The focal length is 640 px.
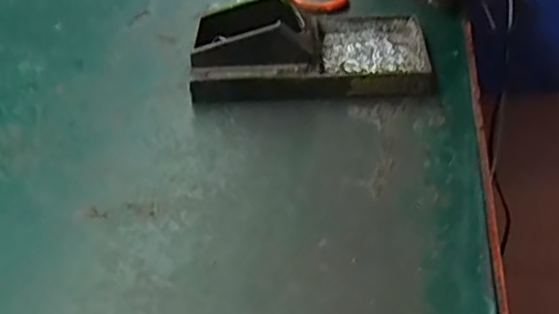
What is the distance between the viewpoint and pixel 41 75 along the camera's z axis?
0.463 meters

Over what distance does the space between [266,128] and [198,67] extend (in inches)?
2.64

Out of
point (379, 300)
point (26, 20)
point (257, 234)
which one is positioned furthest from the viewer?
point (26, 20)

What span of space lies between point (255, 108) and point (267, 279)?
0.137 m

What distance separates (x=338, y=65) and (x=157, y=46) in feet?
0.466

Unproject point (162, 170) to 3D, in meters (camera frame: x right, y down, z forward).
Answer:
(-0.069, 0.008, 0.375)

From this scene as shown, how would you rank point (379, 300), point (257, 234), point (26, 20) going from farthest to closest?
point (26, 20), point (257, 234), point (379, 300)

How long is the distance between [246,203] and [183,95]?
0.111 meters

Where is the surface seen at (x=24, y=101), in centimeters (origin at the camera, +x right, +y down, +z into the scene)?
(-17.5, -3.8, 43.9)

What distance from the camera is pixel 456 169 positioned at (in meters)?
0.359

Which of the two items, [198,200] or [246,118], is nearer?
[198,200]

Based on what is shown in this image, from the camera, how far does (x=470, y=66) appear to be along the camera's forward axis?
0.440 meters

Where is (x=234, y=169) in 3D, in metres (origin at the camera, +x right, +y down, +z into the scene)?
(-0.027, 0.007, 0.375)

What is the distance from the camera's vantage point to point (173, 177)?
37.1cm

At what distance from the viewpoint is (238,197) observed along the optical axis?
35.9 centimetres

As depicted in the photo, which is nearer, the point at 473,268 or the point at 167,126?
the point at 473,268

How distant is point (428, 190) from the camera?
0.350 meters

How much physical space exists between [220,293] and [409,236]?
10.1cm

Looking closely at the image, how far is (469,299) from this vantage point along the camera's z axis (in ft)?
0.974

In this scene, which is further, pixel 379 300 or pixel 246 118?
pixel 246 118

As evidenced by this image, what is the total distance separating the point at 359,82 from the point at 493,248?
14.5 centimetres

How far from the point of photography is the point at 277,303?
0.302 meters

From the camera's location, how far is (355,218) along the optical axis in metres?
0.342
